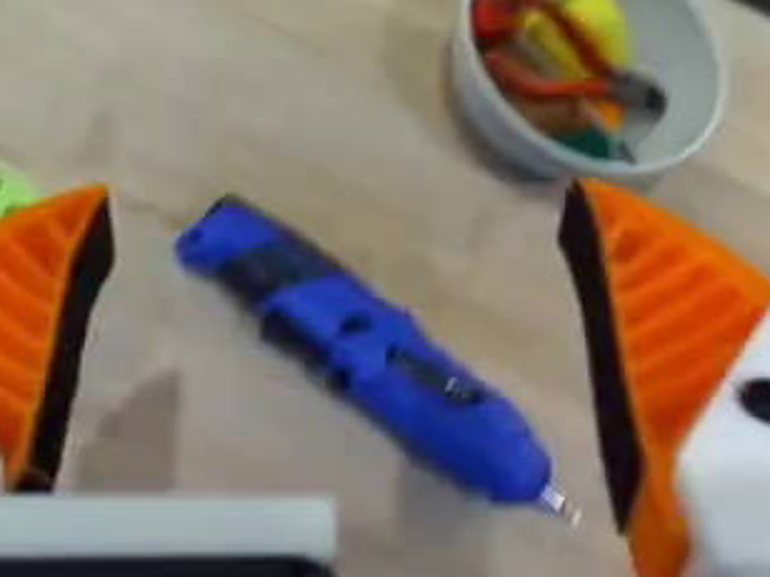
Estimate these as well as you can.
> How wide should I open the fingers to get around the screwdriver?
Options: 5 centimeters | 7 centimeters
5 centimeters
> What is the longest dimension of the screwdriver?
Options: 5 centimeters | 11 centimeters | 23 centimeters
23 centimeters
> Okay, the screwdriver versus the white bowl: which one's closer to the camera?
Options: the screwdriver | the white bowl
the screwdriver
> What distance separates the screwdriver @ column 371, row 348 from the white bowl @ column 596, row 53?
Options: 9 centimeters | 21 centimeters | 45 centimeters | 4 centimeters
21 centimeters
